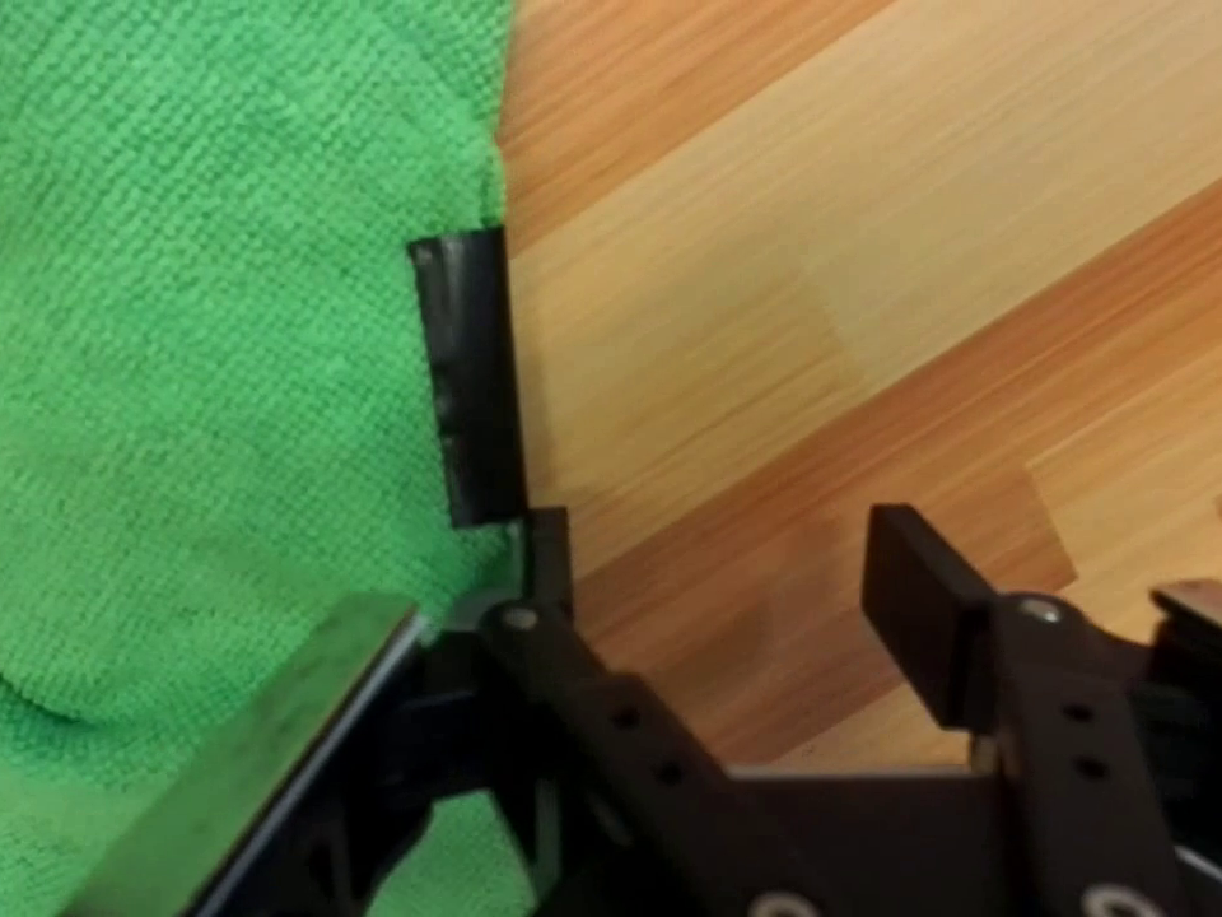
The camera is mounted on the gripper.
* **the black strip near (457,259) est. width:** 1.4cm
